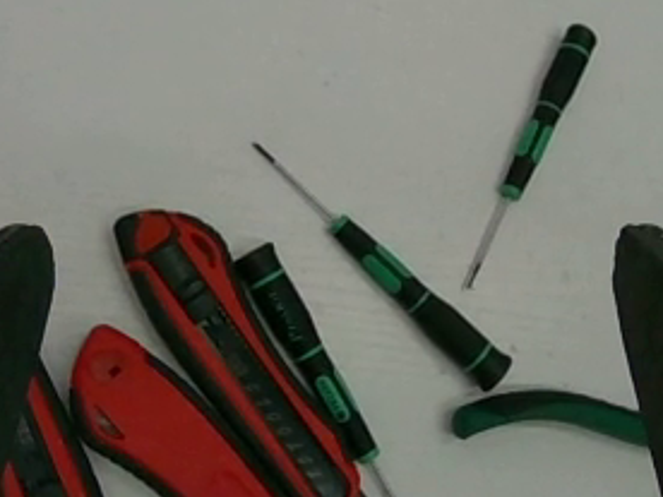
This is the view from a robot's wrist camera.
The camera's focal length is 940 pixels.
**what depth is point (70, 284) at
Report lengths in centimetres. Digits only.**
37

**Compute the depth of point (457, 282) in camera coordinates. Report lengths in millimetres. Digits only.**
421

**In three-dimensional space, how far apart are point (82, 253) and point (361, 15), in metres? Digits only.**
0.17

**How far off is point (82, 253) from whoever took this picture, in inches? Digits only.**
15

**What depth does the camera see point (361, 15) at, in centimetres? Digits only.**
43

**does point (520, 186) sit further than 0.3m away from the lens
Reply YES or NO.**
YES.

